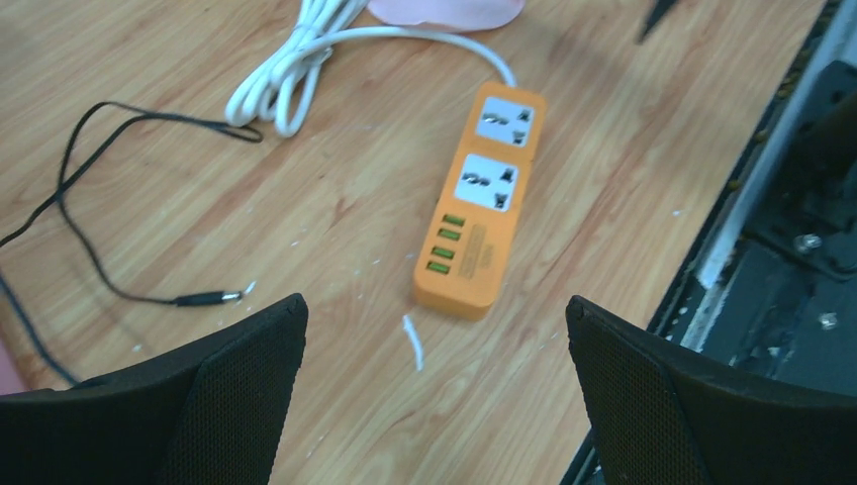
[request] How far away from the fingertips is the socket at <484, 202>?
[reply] That's about 12.7 centimetres.
